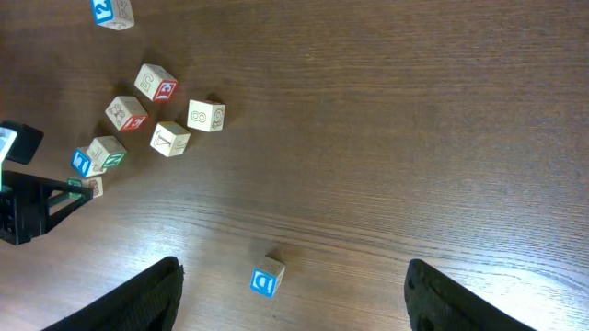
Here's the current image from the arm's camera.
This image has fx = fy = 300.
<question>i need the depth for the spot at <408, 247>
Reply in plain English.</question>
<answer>The spot at <408, 247> has a depth from the camera of 32 cm.</answer>
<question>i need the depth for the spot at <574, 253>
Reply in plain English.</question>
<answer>The spot at <574, 253> has a depth from the camera of 27 cm.</answer>
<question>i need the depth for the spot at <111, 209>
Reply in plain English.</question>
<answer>The spot at <111, 209> has a depth from the camera of 44 cm.</answer>
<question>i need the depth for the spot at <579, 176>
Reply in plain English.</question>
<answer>The spot at <579, 176> has a depth from the camera of 26 cm.</answer>
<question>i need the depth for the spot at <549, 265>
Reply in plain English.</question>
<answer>The spot at <549, 265> has a depth from the camera of 28 cm.</answer>
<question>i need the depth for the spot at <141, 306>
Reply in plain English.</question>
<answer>The spot at <141, 306> has a depth from the camera of 7 cm.</answer>
